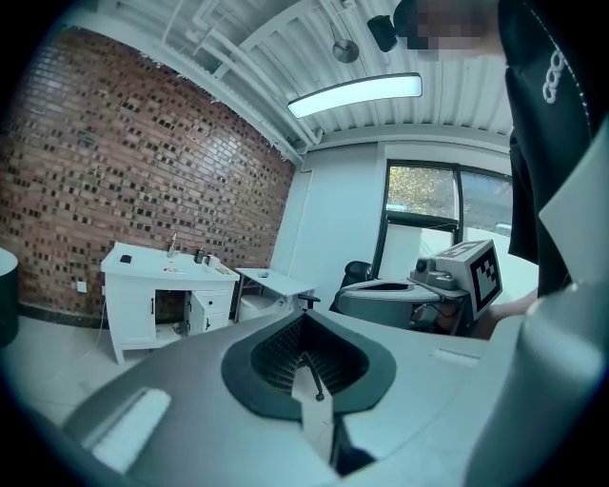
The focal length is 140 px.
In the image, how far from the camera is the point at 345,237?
1.636 m

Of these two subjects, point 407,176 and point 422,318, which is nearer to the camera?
point 422,318

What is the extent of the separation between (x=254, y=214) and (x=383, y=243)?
1663 millimetres

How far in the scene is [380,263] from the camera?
1577 mm

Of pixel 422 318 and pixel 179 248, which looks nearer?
pixel 422 318

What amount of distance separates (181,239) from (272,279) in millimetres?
1051

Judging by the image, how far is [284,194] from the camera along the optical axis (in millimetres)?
2181

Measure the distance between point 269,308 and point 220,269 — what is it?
633 mm

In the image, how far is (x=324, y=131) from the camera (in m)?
1.899

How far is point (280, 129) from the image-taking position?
6.404 feet

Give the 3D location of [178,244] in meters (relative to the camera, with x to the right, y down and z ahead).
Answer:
(-1.199, 0.034, 1.113)

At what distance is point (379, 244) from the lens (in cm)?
160.5

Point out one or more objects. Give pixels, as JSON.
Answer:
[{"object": "cabinet", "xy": [132, 305]}]

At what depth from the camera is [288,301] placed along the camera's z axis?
4.626 feet

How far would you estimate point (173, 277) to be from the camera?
0.742m

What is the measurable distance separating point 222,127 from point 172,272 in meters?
1.503

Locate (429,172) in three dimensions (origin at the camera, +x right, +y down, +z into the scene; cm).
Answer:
(167.5, -92.3, 145.4)

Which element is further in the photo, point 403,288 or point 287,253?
point 287,253
